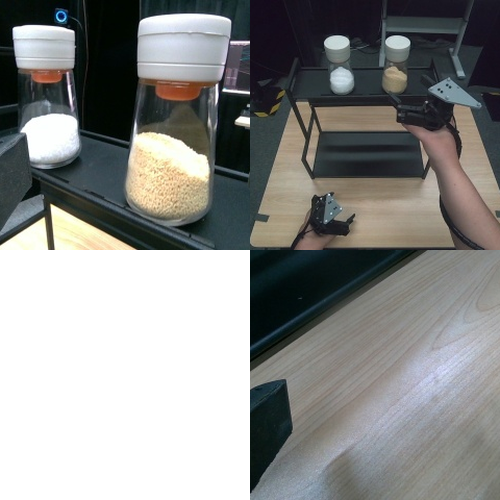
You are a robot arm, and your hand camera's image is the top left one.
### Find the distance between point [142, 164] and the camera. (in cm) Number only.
14.9

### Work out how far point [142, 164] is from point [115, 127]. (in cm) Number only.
154.4

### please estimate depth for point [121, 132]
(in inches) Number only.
69.0

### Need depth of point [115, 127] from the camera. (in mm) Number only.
1690

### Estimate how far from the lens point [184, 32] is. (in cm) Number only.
12.1

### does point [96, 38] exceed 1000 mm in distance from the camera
yes

